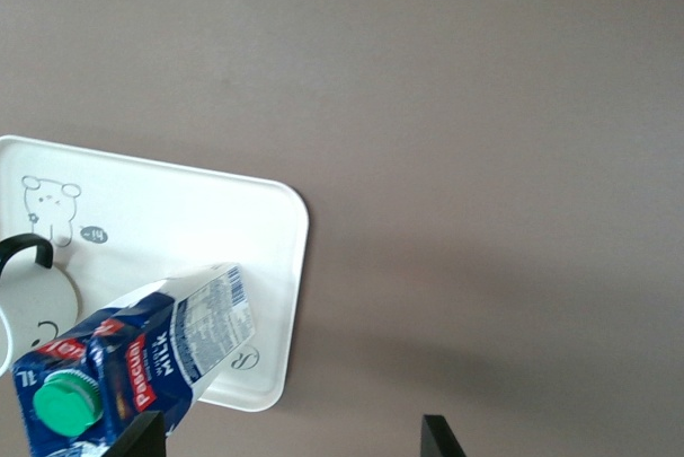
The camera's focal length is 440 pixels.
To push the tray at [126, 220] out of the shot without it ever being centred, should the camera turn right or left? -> right
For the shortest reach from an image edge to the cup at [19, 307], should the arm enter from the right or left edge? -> left
